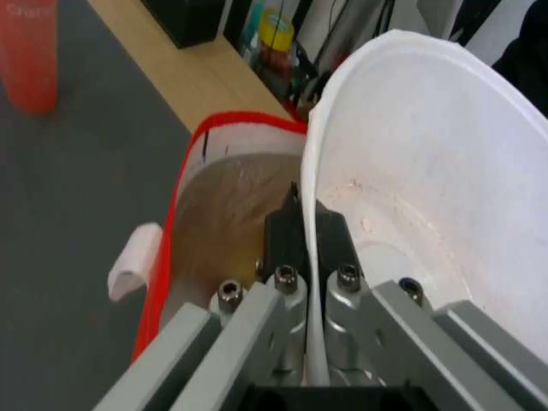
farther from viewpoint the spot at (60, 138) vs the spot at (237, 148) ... spot at (60, 138)
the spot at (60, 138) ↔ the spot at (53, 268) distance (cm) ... 15.7
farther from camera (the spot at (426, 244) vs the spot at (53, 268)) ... spot at (53, 268)
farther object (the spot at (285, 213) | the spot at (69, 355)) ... spot at (69, 355)
